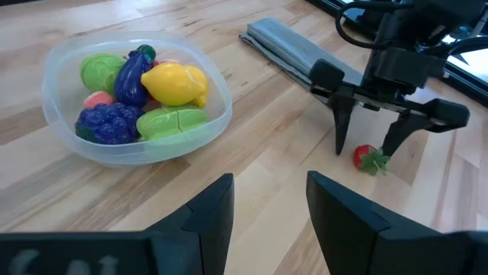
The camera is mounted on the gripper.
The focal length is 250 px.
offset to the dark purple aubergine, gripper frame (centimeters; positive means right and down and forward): [-12.4, -1.7, 14.8]
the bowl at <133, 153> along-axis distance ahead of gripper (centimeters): 9.3
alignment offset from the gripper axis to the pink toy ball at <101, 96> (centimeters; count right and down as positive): [-15.6, -1.3]
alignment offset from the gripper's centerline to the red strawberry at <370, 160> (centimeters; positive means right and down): [14.7, 7.7]
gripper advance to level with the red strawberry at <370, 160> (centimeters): 19.0
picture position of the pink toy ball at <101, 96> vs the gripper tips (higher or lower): higher
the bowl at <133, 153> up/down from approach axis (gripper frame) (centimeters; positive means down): 2.6
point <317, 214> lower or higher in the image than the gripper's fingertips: lower
